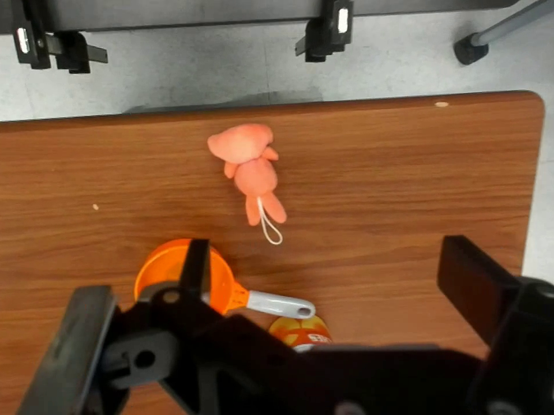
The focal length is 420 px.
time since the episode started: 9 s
Can you tell how far the toy at (x=256, y=175) is from the camera?
13.5 in
distance camera the spot at pixel (x=182, y=185)
14.9 in
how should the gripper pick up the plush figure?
close gently around the middle of its soft body, keeping the loop clear of the fingers.
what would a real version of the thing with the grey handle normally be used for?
cooking food
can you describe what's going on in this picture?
a dark gripper is reaching in over a brown wood-look table. a small pinkish-orange plush figure with a white loop lies on it, along with an orange pan with a light grey handle and a round orange and yellow item that's partly hidden. a pale floor shows past the table's edge.
depth from camera for the spot at pixel (x=180, y=144)
14.5 in
How far away does the pan at (x=223, y=282) sit from the point where this was shot?
15.4 in
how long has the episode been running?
it's been running for 9 s.
